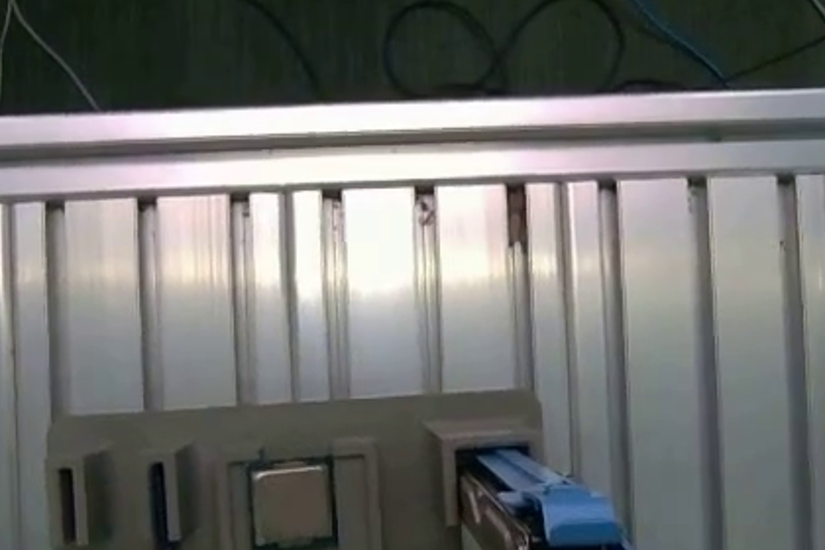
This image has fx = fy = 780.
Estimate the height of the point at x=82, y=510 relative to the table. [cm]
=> It's 3.2 centimetres up.
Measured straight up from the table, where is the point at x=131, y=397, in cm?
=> It's 0.0 centimetres up.
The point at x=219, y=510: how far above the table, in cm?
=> Its height is 1.8 centimetres.
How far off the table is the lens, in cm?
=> It's 33.8 centimetres up.
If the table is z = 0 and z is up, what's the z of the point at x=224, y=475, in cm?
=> It's 1.9 centimetres up.
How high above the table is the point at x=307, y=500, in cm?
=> It's 1.8 centimetres up.
